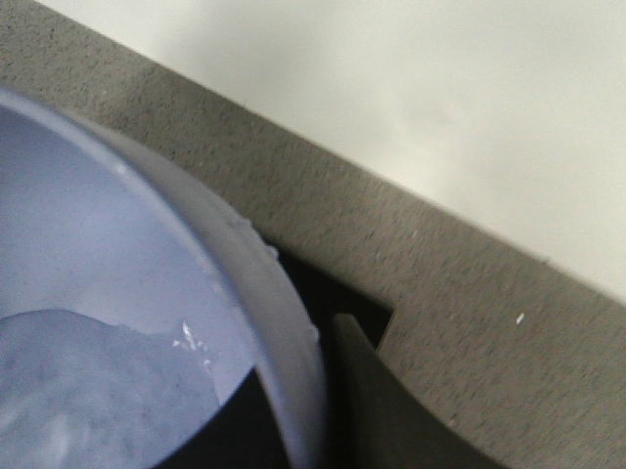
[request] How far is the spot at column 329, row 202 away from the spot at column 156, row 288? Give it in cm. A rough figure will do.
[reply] About 27 cm
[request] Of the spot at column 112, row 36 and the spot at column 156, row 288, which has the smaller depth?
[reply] The spot at column 156, row 288
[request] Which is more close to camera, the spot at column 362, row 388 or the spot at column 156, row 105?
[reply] The spot at column 362, row 388
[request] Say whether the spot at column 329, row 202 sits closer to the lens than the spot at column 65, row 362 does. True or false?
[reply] False
